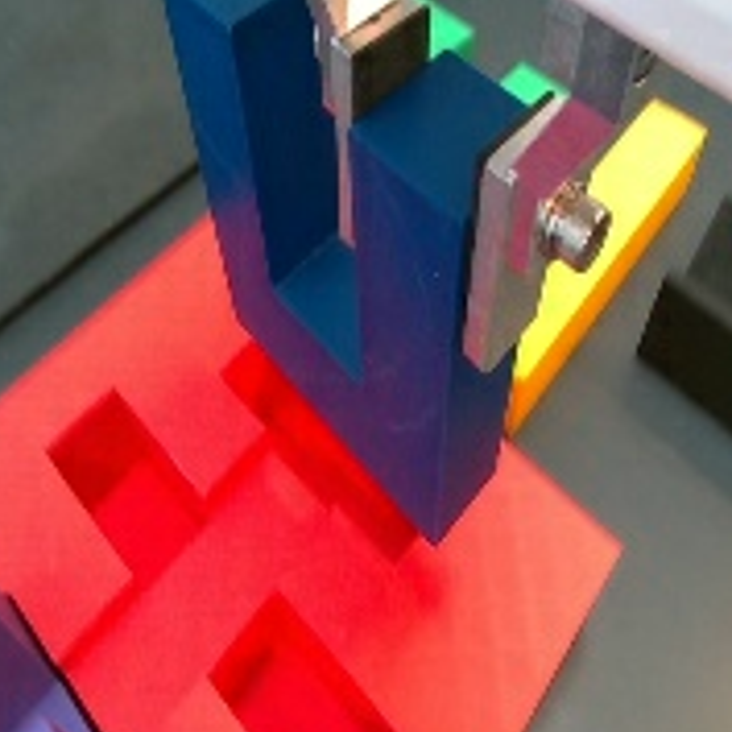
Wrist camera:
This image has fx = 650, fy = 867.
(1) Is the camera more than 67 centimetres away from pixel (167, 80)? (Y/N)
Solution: N
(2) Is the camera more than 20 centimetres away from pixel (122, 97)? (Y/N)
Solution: Y
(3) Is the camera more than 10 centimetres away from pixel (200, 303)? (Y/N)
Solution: Y
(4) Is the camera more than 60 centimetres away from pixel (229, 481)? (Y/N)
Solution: N
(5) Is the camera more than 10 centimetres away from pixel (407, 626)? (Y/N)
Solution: Y
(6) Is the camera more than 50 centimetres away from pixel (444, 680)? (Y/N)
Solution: N
